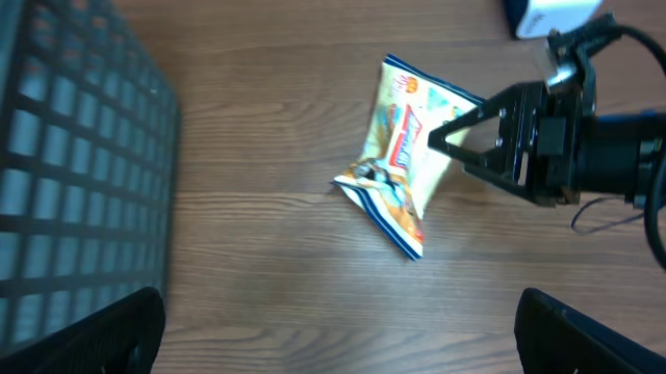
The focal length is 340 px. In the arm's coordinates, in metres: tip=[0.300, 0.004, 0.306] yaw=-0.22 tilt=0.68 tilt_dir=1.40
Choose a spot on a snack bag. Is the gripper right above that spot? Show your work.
Snack bag: pixel (387, 182)
Where the gripper would land: (342, 276)
Gap right in the image: about 0.047 m
Gap up in the image: about 0.098 m
Image right, in the arm's axes = (cos(yaw), sin(yaw)) = (cos(-0.22), sin(-0.22)) = (0.976, -0.218)
Image up, in the arm's axes = (-sin(yaw), cos(yaw)) = (0.218, 0.976)
Move = gap right * image right + gap up * image up = 0.047 * (0.976, -0.218) + 0.098 * (0.218, 0.976) = (0.067, 0.085) m
New position = tip + move = (0.300, 0.004) + (0.067, 0.085) = (0.367, 0.089) m
Length of the move = sqrt(0.067^2 + 0.085^2) = 0.108 m
Lined up (within 0.02 m)? 0.108 >= 0.02, so no
